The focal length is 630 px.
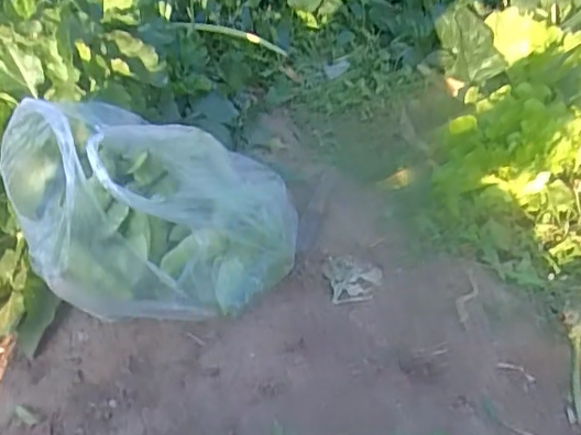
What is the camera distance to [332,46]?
1.50 meters

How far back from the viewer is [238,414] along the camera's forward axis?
25.05 inches

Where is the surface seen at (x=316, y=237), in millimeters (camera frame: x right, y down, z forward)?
(34, 27, 850)

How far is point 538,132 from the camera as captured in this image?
90.5 cm

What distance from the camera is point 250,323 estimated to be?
0.72m

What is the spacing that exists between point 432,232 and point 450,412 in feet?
1.05

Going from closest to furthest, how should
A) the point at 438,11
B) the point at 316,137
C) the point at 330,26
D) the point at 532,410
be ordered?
the point at 532,410
the point at 316,137
the point at 438,11
the point at 330,26

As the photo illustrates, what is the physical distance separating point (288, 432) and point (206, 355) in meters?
0.14

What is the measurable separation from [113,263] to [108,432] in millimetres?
181

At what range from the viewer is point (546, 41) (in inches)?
45.85

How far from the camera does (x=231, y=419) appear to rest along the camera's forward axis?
634 millimetres

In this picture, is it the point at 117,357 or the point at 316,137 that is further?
the point at 316,137

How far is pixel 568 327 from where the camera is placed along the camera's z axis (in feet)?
2.43

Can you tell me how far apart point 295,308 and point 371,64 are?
78.1cm

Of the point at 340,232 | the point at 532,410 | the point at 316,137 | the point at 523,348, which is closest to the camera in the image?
the point at 532,410

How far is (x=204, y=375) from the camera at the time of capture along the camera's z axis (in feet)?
2.24

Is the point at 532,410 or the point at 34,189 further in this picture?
the point at 34,189

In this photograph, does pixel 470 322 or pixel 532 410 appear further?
pixel 470 322

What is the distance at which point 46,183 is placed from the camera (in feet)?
2.43

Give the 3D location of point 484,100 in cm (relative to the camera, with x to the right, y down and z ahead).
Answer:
(30.0, -18.2, 99.8)

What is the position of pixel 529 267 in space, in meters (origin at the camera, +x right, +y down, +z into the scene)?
(0.312, 0.065, 0.851)

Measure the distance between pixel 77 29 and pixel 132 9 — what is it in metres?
0.09

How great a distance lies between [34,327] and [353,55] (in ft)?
3.09
